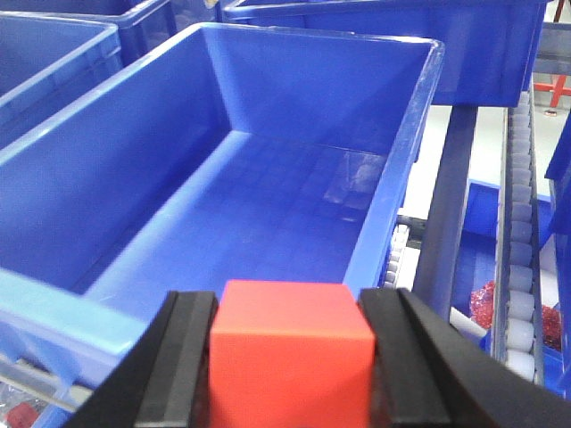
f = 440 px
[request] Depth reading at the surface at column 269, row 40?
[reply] 0.606 m
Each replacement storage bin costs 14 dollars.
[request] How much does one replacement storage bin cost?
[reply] 14 dollars
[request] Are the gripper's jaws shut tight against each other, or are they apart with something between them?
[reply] Apart, holding something
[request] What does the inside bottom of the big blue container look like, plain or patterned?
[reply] It is plain and smooth, with no printed pattern.
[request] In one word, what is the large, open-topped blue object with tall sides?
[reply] Bin
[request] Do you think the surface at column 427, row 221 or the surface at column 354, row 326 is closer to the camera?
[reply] The surface at column 354, row 326
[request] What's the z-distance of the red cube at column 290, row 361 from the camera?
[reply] 0.091 m
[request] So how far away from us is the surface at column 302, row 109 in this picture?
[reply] 0.648 m
